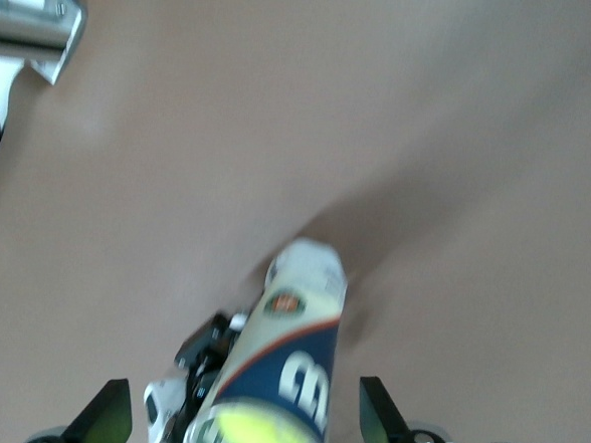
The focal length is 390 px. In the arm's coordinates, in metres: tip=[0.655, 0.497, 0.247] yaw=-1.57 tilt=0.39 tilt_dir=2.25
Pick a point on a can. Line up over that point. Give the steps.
Can: at (294, 343)
Going straight down, the gripper lands at: (333, 220)
Error right in the picture ≈ 0.000 m
Error up in the picture ≈ -0.037 m
Picture right, in the arm's axes = (cos(yaw), sin(yaw)) = (cos(-1.57), sin(-1.57)) = (0.001, -1.000)
Picture up, in the arm's axes = (-sin(yaw), cos(yaw)) = (1.000, 0.001)
Move = error right × picture right + error up × picture up = 0.000 × (0.001, -1.000) + (-0.037) × (1.000, 0.001) = (-0.037, 0.000) m
Goal = tip + move = (0.655, 0.497) + (-0.037, 0.000) = (0.618, 0.497) m
Length of the move = √((-0.037)² + 0.000²) = 0.037 m
Lined up to begin with (within 0.02 m)? 0.037 ≥ 0.02, so no
